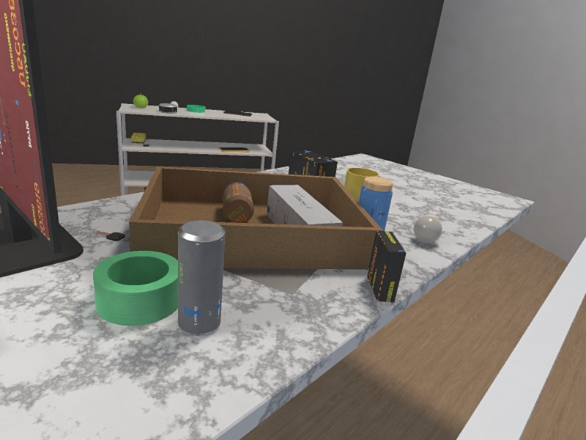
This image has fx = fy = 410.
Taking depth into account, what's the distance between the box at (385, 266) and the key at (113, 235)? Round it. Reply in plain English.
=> Approximately 47 cm.
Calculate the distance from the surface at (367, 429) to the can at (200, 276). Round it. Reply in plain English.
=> I get 125 cm.
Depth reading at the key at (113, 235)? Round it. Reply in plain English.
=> 71 cm or so.
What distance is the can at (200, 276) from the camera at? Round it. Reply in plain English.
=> Roughly 46 cm.
